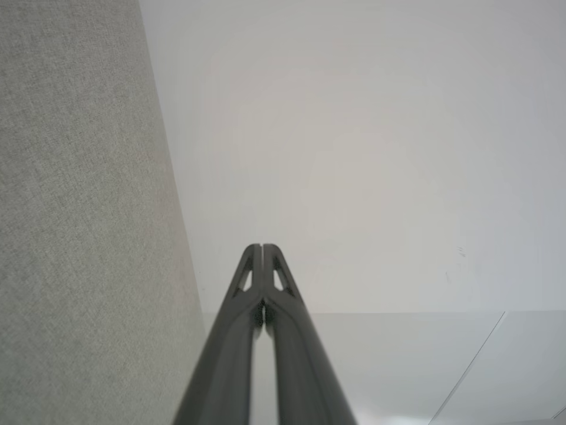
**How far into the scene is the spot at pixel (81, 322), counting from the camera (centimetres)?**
18.9

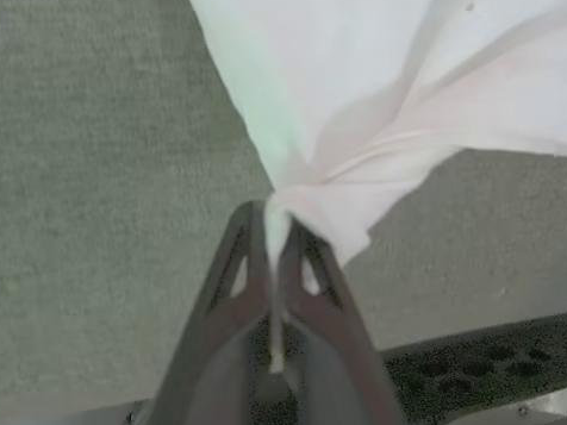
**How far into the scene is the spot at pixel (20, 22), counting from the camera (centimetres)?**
13.8

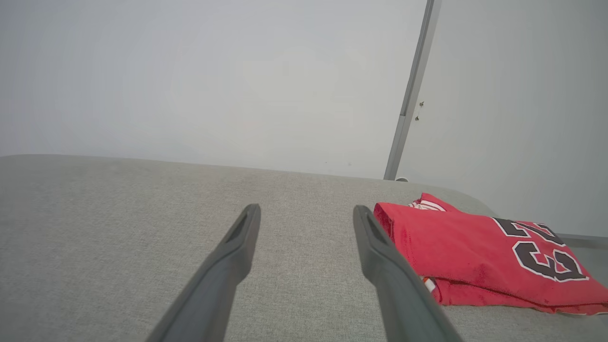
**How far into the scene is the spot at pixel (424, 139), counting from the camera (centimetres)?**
69.3

